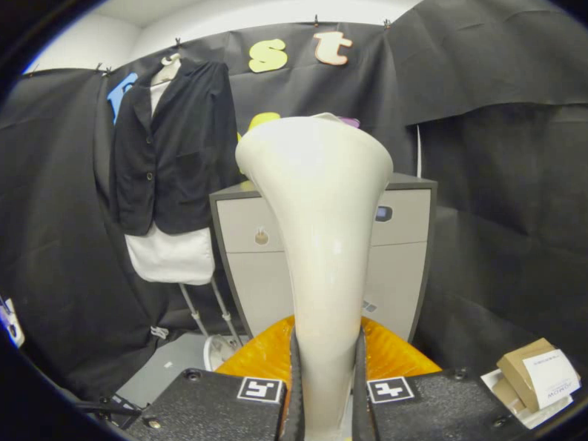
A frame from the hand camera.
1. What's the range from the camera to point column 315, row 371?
0.097 m
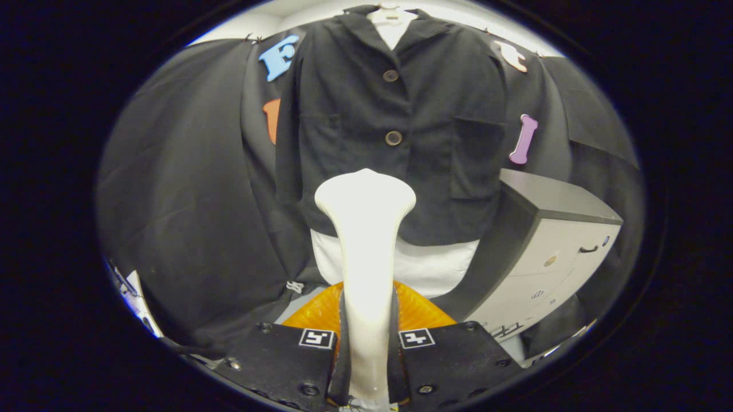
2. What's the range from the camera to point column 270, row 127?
0.698 m
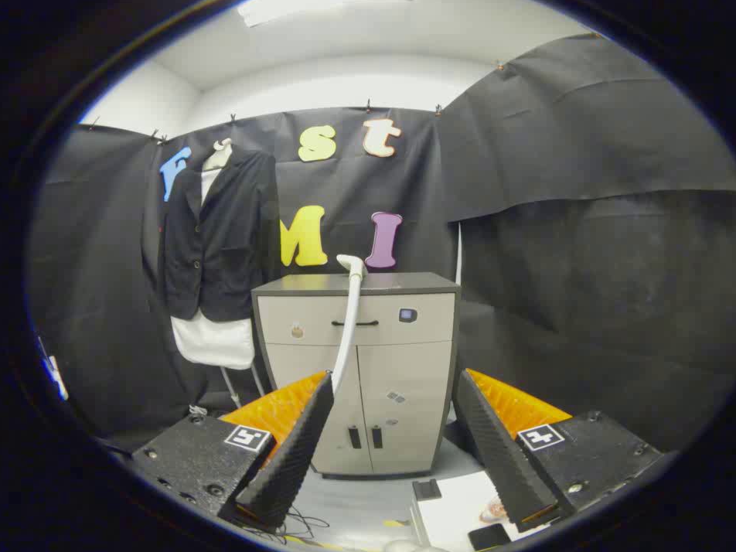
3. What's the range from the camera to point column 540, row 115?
0.439 m
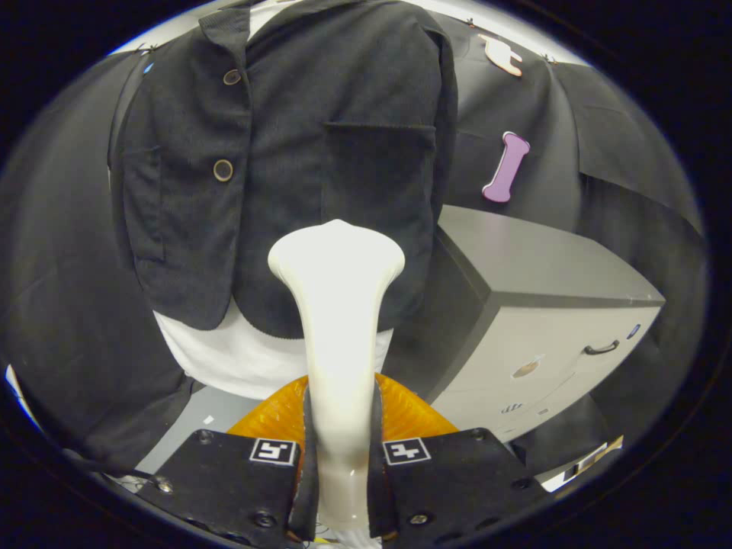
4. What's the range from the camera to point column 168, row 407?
0.787 m
